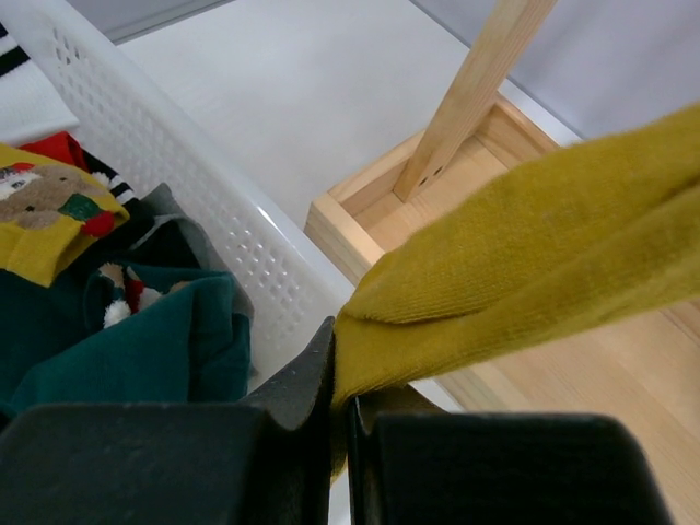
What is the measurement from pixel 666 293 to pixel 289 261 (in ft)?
0.621

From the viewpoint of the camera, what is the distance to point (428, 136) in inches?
12.76

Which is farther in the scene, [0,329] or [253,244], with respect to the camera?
[253,244]

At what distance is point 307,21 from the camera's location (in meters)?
0.476

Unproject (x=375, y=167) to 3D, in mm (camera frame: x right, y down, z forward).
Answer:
(20, -77, 338)

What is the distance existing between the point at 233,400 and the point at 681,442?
36.3 cm

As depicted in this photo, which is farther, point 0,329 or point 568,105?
point 568,105

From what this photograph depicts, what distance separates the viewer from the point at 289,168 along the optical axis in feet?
1.253

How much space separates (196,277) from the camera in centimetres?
24.2

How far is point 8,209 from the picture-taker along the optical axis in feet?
0.672

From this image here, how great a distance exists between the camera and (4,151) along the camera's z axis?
235 millimetres

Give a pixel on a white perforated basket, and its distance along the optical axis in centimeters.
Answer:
(197, 186), 25.9 centimeters

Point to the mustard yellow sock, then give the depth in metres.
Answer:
(525, 241), 0.074 metres

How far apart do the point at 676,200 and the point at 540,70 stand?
53.7 cm

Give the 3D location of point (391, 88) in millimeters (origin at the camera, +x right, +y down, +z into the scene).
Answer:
(44, -191, 459)

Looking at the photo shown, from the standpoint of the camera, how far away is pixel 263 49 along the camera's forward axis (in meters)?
0.440

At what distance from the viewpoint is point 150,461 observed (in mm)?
31

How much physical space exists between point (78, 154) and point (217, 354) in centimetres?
17.5

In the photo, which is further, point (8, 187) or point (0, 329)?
point (8, 187)
